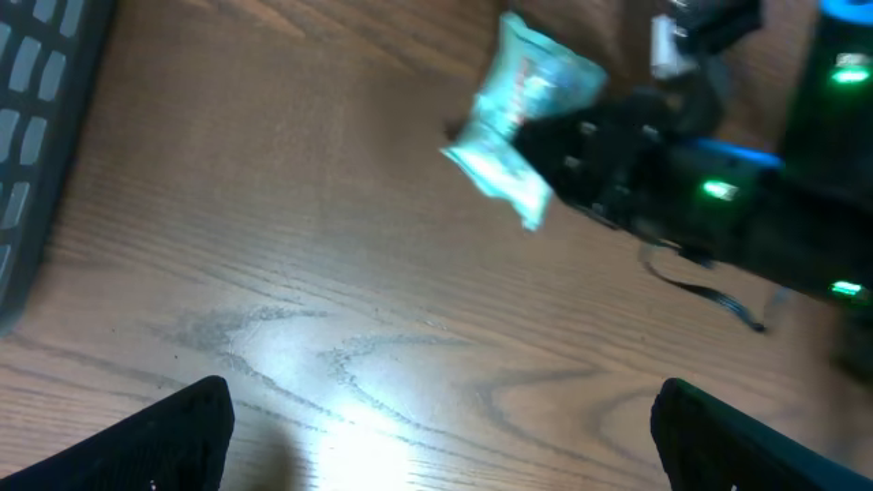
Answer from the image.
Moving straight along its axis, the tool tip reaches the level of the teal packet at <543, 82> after 23.3 centimetres.
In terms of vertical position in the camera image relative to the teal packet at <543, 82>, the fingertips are further down.
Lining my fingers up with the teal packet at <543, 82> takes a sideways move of 6.8 centimetres to the right.
